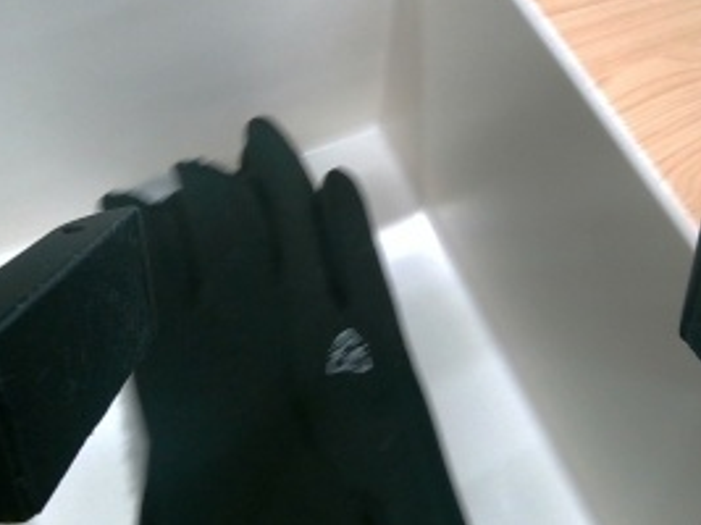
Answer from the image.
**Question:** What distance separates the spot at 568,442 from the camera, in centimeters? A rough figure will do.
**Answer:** around 23cm

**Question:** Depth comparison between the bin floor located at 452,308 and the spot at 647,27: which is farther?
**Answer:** the spot at 647,27

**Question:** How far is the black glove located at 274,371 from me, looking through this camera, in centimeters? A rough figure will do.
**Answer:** around 24cm

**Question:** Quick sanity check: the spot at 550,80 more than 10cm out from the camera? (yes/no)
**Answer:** yes

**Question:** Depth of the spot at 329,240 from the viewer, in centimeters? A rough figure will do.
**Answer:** around 27cm

